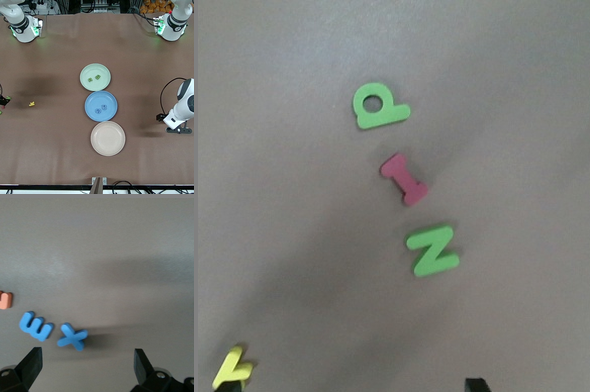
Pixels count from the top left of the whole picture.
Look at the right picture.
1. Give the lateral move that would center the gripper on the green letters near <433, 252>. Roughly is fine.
right by 5 centimetres
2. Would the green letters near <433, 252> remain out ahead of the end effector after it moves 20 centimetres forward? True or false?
false
